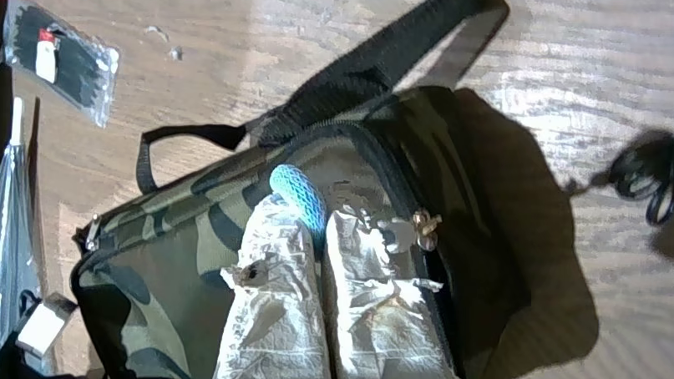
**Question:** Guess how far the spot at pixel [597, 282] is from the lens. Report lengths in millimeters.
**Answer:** 422 millimeters.

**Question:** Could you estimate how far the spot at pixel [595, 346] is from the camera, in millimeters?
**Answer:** 425 millimeters.

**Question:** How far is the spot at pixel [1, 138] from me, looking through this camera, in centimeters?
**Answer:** 77.4 centimeters.

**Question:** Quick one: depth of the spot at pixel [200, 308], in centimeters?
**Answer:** 36.5 centimeters.

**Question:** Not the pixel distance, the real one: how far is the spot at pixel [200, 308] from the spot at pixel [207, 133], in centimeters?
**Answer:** 27.0 centimeters.

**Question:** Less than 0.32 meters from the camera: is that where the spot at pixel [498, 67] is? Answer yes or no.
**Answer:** No.

